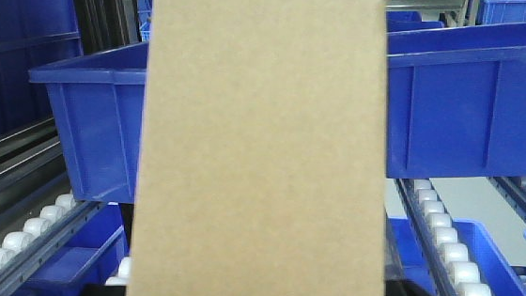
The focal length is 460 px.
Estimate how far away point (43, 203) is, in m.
0.667
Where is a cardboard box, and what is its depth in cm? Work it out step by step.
Pixel: (260, 210)
Endpoints: (136, 199), (383, 202)
Span in the image = sqrt((383 - 136)**2 + (202 - 199)**2) = 247 px
Real span ~ 4.4 cm
Depth = focal length * real span / span in the image = 460 * 4.4 / 247 = 8.2 cm
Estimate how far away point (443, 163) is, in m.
0.617
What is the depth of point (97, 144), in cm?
57.0
